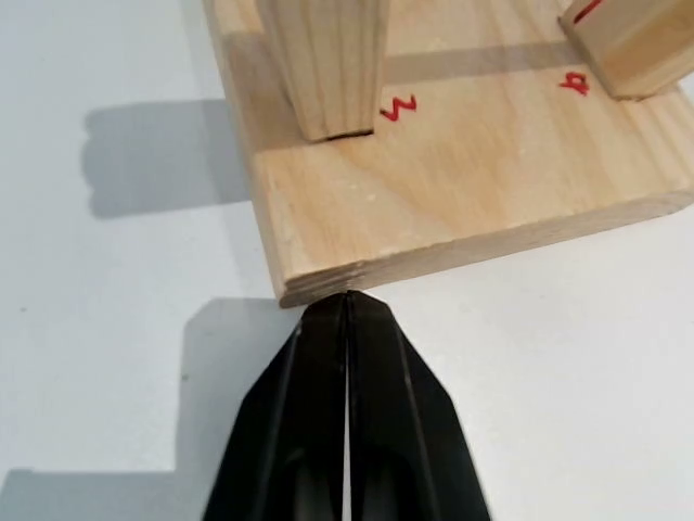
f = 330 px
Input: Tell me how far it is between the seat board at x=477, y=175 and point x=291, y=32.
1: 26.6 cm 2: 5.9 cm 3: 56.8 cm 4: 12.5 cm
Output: 2
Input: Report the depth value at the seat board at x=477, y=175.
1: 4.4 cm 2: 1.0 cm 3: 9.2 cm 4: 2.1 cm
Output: 3
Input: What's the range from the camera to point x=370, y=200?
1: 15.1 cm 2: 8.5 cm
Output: 2
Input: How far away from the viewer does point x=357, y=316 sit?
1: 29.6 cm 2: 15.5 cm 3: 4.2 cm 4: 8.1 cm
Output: 4
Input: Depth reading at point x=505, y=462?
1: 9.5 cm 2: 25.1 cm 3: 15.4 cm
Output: 1
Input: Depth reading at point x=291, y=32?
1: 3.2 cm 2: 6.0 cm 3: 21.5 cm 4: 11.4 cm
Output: 2
